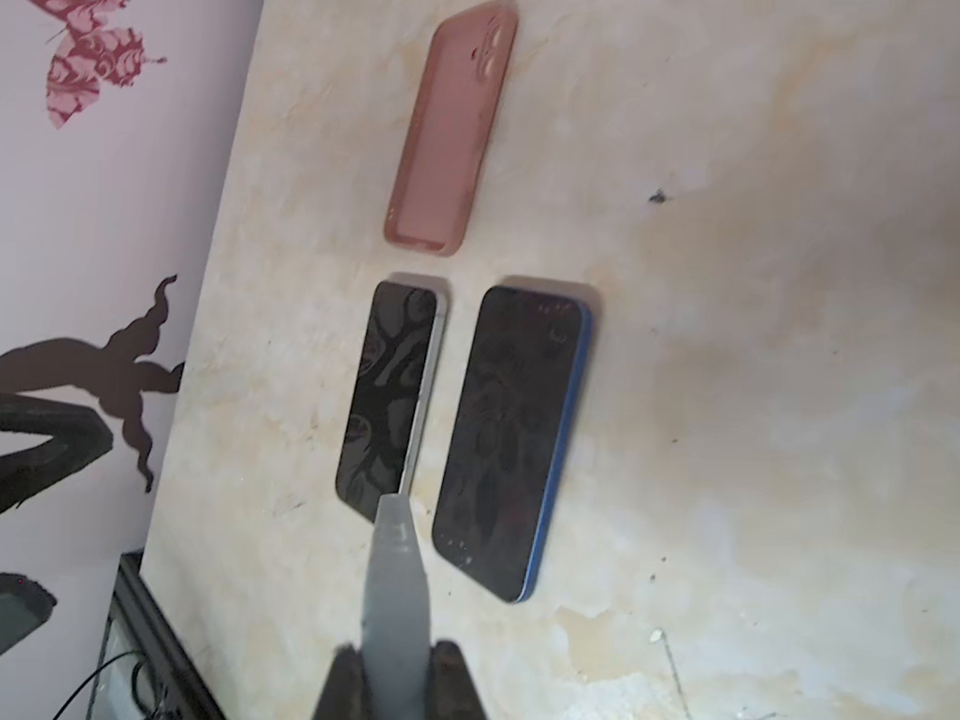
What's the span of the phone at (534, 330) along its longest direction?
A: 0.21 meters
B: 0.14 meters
B: 0.14 meters
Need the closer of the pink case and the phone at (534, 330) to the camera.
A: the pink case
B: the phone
B: the phone
